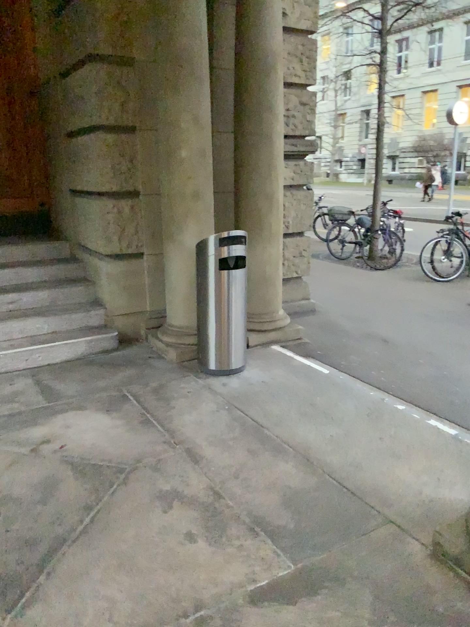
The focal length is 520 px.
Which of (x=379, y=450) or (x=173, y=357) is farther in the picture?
(x=173, y=357)

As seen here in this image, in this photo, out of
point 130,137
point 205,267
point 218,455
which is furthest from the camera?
point 130,137

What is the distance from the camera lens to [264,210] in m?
4.29

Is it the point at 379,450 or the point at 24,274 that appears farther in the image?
the point at 24,274

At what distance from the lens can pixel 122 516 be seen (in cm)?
222

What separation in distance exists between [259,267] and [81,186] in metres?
1.62

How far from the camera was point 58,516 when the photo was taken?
87.8 inches

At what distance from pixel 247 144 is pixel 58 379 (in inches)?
91.5

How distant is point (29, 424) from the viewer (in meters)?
3.06

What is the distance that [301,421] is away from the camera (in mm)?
3070

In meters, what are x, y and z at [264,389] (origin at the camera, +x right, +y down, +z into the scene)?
(0.21, 0.56, 3.52)

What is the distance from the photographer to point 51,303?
4.51 metres

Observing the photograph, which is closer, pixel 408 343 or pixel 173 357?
pixel 173 357

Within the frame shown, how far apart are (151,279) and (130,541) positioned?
2.57m

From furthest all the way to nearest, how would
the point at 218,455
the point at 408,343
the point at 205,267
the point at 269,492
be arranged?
the point at 408,343 > the point at 205,267 > the point at 218,455 > the point at 269,492

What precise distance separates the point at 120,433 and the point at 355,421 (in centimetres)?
137

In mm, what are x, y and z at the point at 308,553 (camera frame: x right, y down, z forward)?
(287, 951, 2002)

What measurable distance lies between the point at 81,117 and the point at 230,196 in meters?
1.35

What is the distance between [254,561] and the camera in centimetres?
196

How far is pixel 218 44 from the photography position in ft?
12.9

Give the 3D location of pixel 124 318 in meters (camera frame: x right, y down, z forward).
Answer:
(-0.96, 0.10, 4.56)

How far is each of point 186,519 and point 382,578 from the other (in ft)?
2.66

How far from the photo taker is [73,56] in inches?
165
